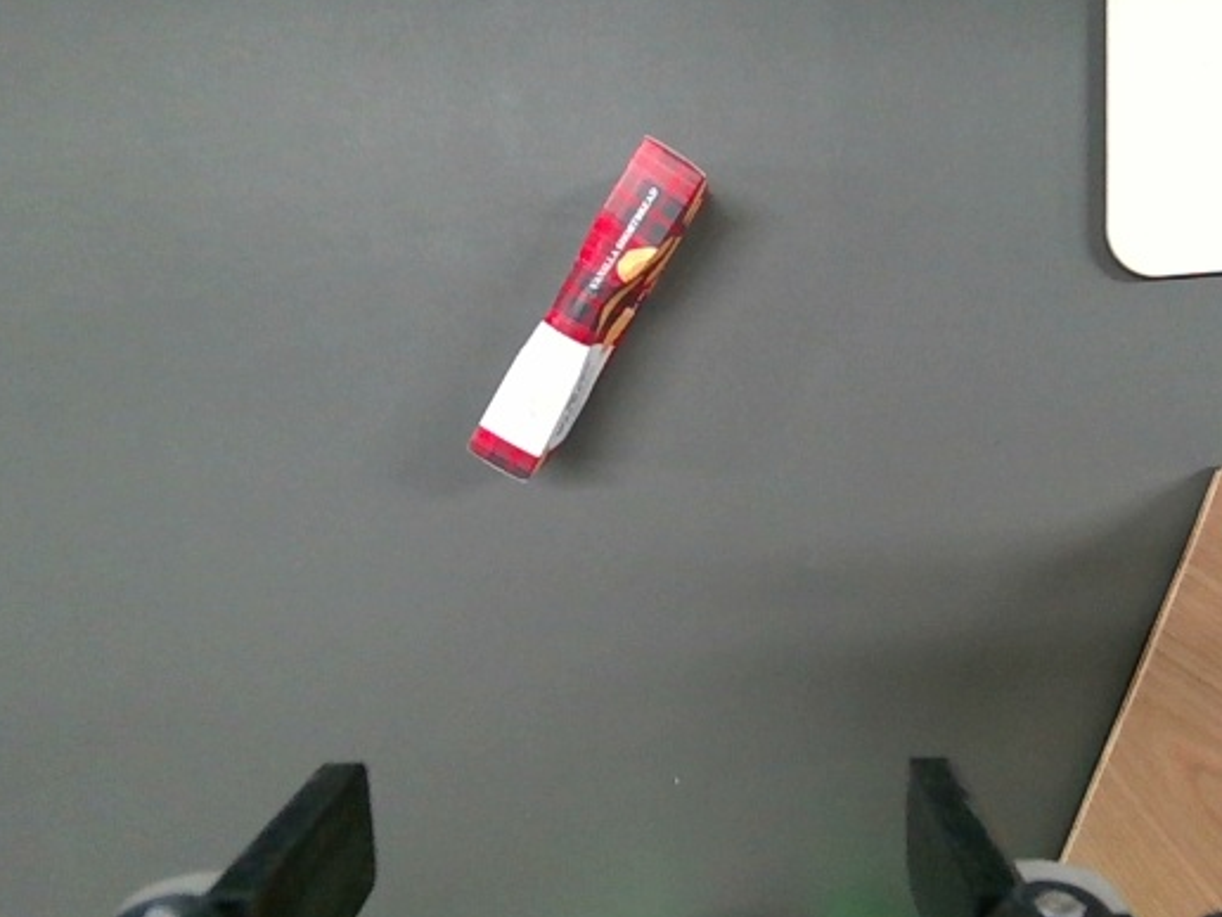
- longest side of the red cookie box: 0.210 metres
